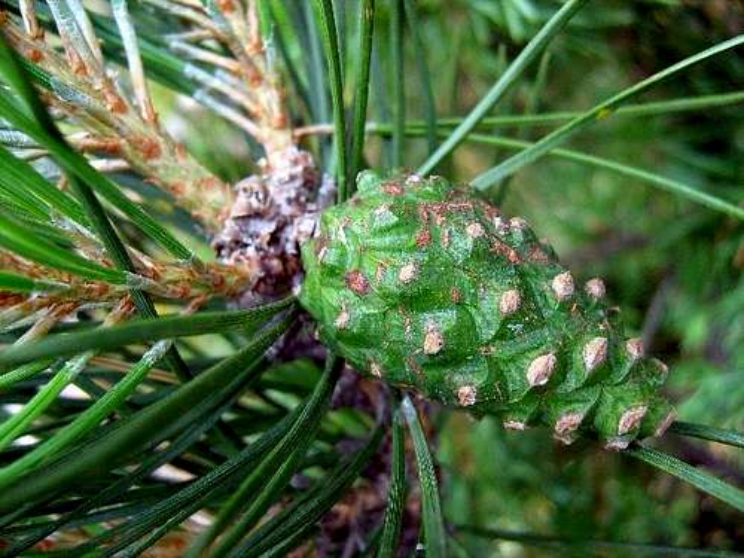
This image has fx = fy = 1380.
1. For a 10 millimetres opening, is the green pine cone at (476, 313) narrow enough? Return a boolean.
false
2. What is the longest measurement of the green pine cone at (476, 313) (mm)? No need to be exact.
43 millimetres
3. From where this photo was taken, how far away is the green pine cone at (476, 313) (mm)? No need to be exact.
148 millimetres
